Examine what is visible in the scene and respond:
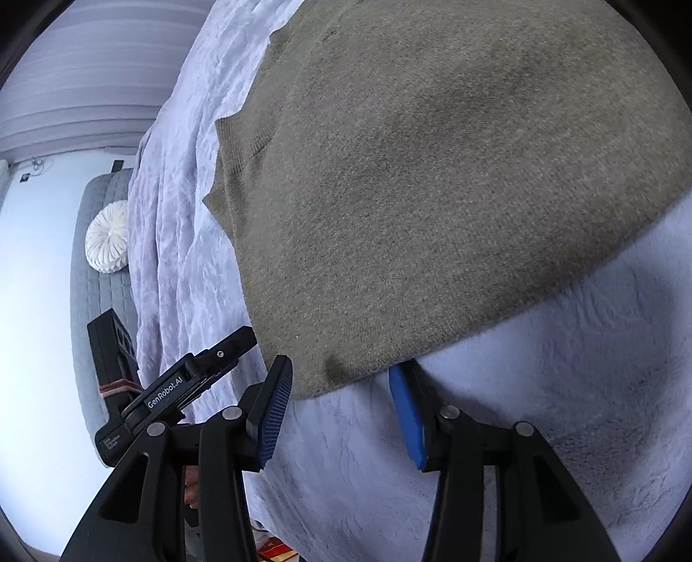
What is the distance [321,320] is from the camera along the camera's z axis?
0.152 m

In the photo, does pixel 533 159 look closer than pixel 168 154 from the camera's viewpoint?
Yes

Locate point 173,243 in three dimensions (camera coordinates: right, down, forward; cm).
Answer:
(-35.9, -11.0, 49.0)

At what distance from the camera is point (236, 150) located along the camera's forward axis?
0.220 m

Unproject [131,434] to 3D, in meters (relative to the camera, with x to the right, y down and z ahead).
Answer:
(-0.134, 0.090, 0.114)

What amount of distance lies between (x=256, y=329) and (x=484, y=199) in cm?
17.4

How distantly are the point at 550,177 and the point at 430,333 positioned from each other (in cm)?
7.7

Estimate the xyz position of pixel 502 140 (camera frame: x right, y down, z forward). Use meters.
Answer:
(0.060, -0.057, 0.073)

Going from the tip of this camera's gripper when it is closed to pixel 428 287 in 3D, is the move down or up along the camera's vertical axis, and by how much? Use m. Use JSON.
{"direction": "up", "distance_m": 0.039}

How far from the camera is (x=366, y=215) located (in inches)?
4.84

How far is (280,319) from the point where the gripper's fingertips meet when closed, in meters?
0.066

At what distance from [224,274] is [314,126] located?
20.4 centimetres

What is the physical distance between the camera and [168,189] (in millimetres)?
557

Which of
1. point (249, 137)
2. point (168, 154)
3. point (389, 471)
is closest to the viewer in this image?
point (389, 471)

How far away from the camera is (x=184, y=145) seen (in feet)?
1.513

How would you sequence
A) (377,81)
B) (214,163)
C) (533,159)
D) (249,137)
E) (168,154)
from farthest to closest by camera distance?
(168,154), (214,163), (249,137), (377,81), (533,159)

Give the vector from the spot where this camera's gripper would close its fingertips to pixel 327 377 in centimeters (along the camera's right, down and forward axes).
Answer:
(-0.8, 1.3, 2.3)

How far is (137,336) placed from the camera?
69.1 centimetres

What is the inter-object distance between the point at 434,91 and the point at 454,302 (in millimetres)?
89

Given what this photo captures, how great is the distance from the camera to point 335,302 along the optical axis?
143mm

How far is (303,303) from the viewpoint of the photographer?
0.161m

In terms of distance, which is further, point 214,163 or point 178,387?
point 214,163

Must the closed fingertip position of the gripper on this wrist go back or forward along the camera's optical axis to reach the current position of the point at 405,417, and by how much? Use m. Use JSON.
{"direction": "back", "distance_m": 0.039}

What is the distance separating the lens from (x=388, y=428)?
0.130 metres

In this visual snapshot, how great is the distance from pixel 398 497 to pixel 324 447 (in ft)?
0.218

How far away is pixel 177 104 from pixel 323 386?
1031 mm

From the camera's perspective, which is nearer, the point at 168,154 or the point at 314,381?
the point at 314,381
